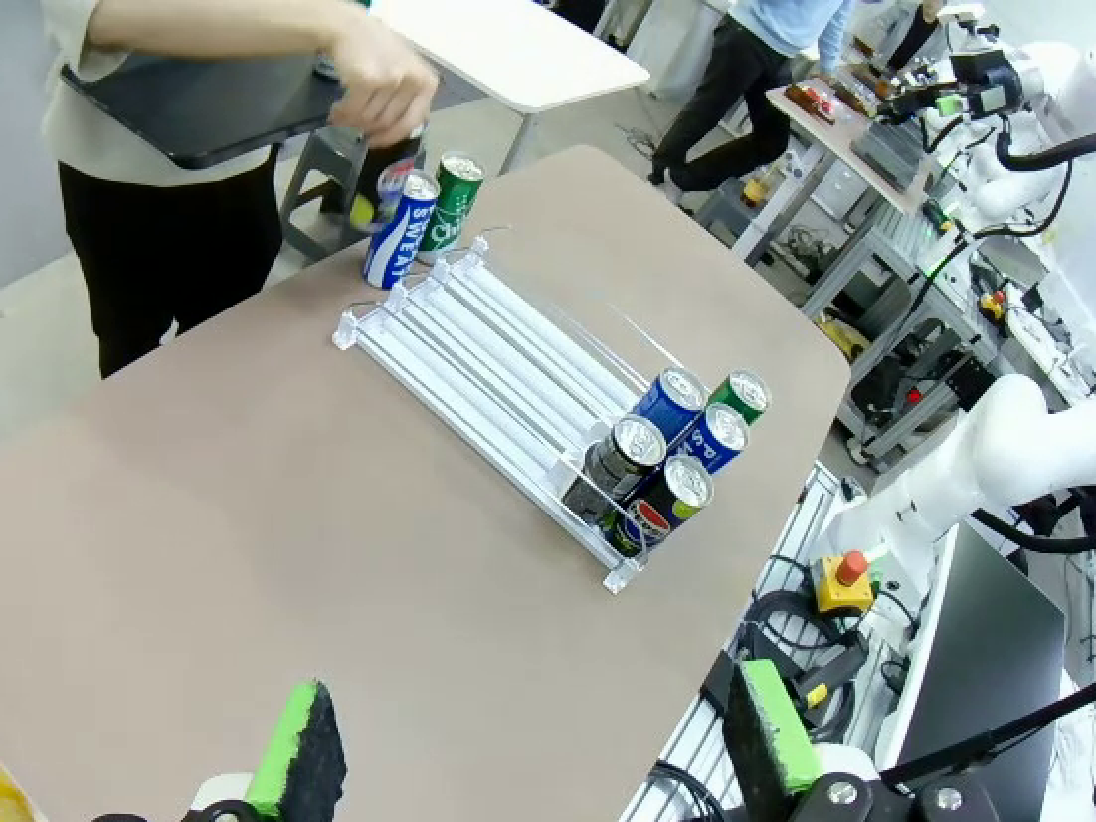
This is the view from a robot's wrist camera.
### Shifting my gaze from the green can at pixel (462, 174) to the dark can at pixel (629, 452) in this shot, do my eyes move right or left?
a: right b: left
a

### Suppose the green can at pixel (462, 174) was accidentally set down in the dark can at pixel (629, 452)'s spot. To return it, should it go right or left in this view?
a: right b: left
b

